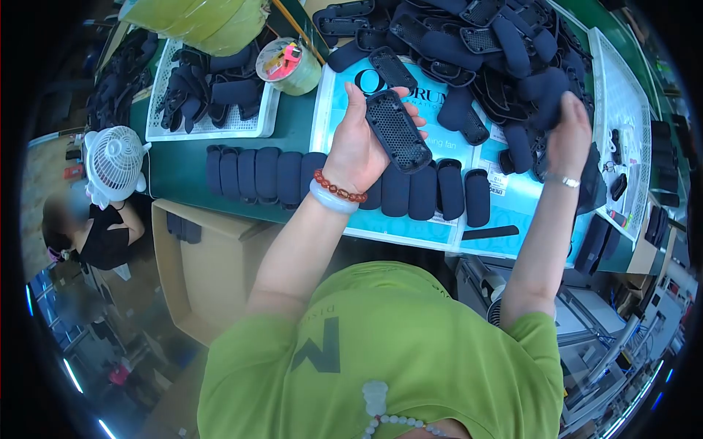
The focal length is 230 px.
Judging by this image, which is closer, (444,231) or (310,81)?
(310,81)

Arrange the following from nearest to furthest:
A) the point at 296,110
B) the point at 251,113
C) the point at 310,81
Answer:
1. the point at 310,81
2. the point at 251,113
3. the point at 296,110

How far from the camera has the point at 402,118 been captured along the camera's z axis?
0.259 metres

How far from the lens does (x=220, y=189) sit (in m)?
0.448

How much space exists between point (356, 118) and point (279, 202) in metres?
0.287

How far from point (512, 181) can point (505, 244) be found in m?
0.149

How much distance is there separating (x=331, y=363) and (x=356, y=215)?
1.066ft

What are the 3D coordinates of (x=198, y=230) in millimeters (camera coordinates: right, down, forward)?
(-514, 31, 562)

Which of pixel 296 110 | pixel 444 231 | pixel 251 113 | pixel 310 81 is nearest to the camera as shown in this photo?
pixel 310 81

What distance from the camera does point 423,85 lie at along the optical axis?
369 millimetres

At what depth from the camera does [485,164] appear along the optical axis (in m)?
0.403

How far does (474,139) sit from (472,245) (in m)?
0.231

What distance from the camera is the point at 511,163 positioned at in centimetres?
37.7

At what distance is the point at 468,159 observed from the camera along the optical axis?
0.406 m

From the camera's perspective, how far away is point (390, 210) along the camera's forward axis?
17.24 inches

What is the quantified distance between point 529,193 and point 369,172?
0.412 metres

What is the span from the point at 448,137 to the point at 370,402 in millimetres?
434

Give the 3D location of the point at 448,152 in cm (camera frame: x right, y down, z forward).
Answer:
(16.9, -13.4, 40.6)

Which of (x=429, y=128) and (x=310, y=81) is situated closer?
(x=310, y=81)

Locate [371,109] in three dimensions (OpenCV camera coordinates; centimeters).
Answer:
(1.1, -13.5, 25.0)

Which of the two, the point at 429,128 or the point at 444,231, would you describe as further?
the point at 444,231

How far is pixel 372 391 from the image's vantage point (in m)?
0.141

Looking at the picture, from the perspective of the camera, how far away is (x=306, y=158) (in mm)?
422
